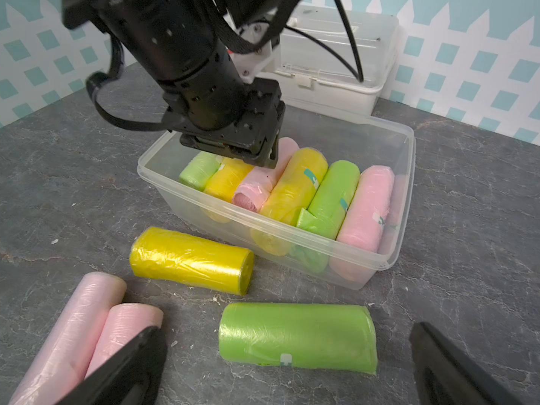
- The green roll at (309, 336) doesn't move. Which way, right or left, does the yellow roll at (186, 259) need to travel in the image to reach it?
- Right
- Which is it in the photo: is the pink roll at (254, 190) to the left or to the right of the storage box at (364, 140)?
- Left
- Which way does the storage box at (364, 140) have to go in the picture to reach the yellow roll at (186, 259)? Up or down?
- Down
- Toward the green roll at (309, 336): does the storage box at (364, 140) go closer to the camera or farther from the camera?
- Closer
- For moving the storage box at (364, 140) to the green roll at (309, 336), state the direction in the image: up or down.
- Down
